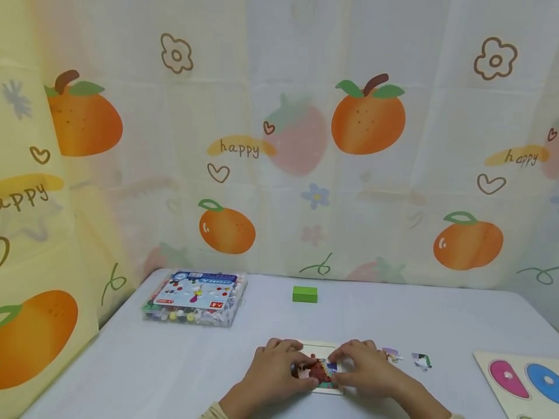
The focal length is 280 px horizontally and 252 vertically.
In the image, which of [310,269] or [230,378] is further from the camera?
[310,269]

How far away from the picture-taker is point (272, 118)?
587mm

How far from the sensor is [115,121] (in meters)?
0.588

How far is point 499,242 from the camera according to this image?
0.675m

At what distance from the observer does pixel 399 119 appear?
57.3cm

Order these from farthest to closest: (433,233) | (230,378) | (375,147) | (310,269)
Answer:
(310,269), (433,233), (375,147), (230,378)

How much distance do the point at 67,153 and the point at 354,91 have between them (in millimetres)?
597

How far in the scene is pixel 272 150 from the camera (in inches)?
24.42

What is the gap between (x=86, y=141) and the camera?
1.936ft

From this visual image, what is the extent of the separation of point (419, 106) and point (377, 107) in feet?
0.278

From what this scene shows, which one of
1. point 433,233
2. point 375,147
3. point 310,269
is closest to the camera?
point 375,147

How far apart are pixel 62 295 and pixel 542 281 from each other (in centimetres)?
108.1

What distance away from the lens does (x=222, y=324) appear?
2.071ft

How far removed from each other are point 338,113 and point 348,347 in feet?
1.654

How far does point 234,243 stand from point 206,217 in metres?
0.105

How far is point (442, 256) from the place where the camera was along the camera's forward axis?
0.710 metres

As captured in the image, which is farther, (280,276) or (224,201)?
(280,276)

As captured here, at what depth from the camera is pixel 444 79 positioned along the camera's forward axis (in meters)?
0.535

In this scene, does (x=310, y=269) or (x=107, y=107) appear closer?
(x=107, y=107)

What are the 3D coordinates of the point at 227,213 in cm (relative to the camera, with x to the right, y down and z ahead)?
(-13.2, 1.1, 71.8)

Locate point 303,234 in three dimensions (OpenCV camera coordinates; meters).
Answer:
(0.062, 0.069, 0.711)

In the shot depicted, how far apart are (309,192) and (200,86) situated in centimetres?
34.0

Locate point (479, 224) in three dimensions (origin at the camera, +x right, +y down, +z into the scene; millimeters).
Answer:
(479, 40, 659)
